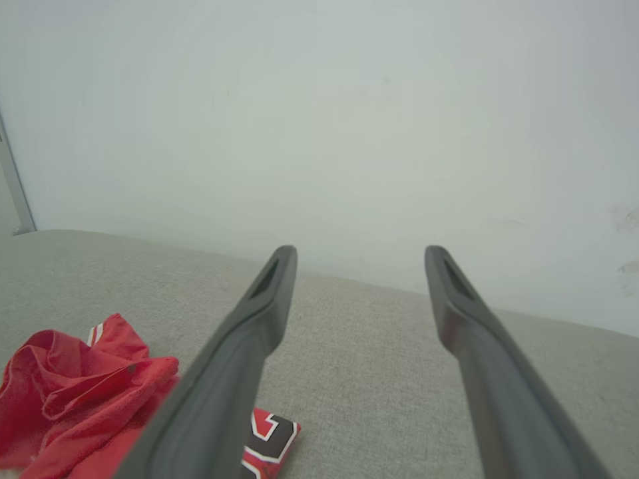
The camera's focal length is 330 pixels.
range the surface at (571, 197) to the surface at (355, 134) (cm): 38.2
the garment seen at (79, 398) depth (cm): 22.6
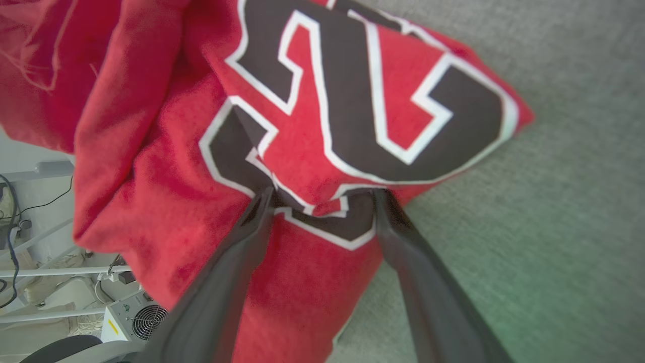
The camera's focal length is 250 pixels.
range the surface at (550, 232) to the surface at (492, 214) (cm): 1.3
the surface at (444, 193) depth (cm): 7.2
